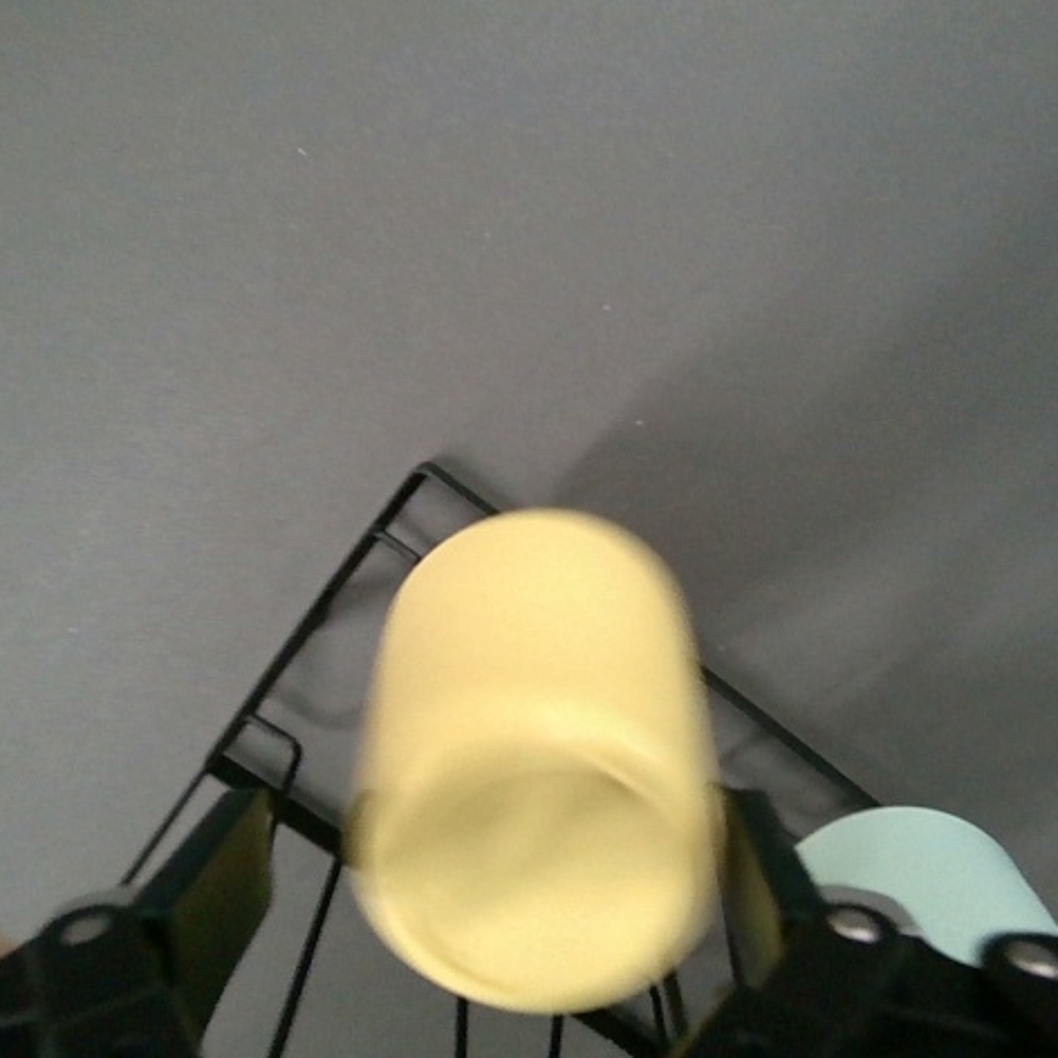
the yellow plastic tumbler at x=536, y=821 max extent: 10.0 cm
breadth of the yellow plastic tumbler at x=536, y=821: 6.3 cm
